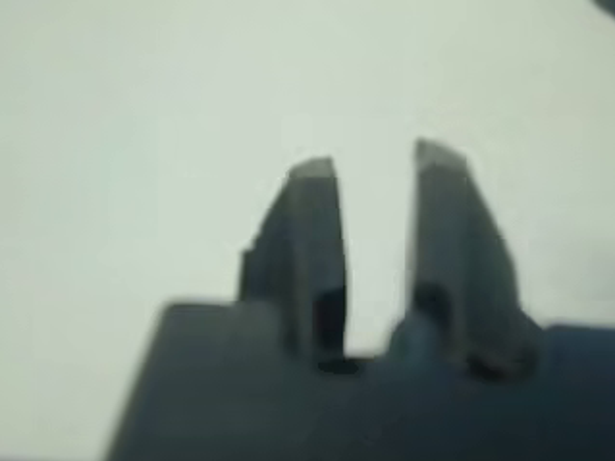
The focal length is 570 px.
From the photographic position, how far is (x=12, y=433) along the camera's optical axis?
193 mm

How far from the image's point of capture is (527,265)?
0.785ft

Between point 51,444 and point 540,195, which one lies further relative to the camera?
point 540,195

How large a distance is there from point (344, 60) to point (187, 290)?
0.664 feet

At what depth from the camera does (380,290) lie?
0.230m

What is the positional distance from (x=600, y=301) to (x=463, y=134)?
124 mm

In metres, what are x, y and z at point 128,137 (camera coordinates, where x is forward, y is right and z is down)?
(0.309, -0.093, -0.049)

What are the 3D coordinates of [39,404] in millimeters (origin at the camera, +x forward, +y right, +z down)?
(200, -88, 57)

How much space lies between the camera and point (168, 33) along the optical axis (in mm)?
393

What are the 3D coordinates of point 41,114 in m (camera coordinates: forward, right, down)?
(0.324, -0.143, -0.063)

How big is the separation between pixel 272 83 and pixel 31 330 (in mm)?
194

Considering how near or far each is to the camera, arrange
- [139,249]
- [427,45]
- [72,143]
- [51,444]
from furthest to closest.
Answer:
[427,45]
[72,143]
[139,249]
[51,444]

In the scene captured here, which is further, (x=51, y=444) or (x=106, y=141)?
(x=106, y=141)

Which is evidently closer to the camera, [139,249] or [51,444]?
[51,444]

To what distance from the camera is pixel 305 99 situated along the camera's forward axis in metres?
0.335

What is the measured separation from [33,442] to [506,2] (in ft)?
1.387

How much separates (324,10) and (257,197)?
20.9 centimetres

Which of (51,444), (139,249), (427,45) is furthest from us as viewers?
(427,45)

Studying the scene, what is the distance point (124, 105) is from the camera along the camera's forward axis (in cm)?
33.0

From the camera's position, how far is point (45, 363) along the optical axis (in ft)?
0.696

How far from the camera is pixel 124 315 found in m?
0.226

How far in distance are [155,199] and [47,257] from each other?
51mm

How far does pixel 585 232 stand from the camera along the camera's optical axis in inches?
9.93
